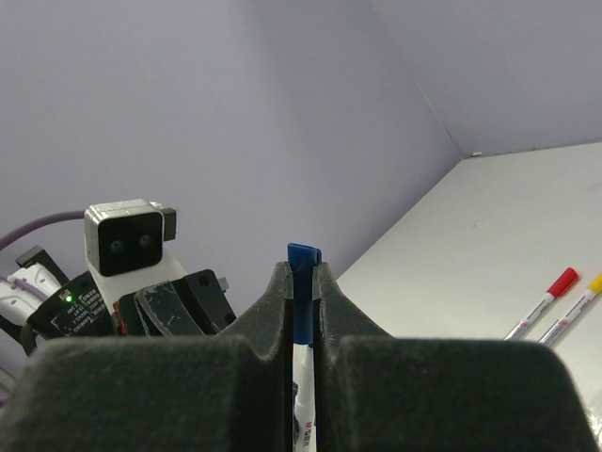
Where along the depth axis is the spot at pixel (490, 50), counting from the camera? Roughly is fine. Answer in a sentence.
The camera sees the spot at pixel (490, 50) at a depth of 671 mm.
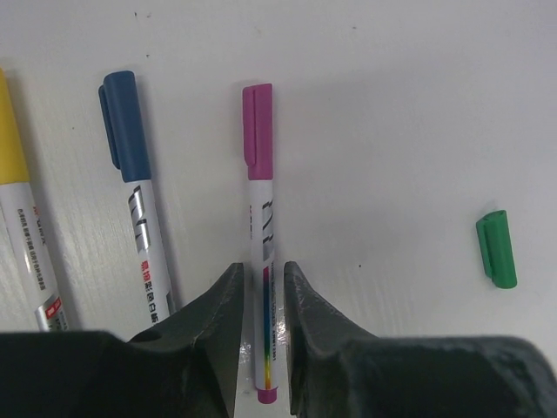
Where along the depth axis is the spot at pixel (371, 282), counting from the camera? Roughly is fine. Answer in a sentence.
The camera sees the spot at pixel (371, 282) at a depth of 169 mm.
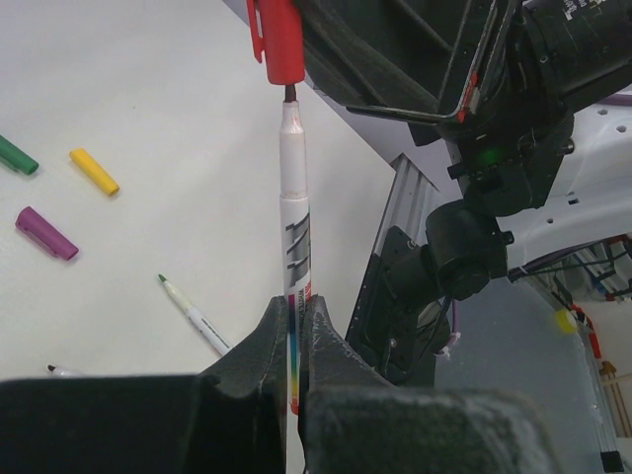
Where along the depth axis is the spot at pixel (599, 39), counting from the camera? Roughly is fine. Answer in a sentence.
The camera sees the spot at pixel (599, 39) at a depth of 201 mm.
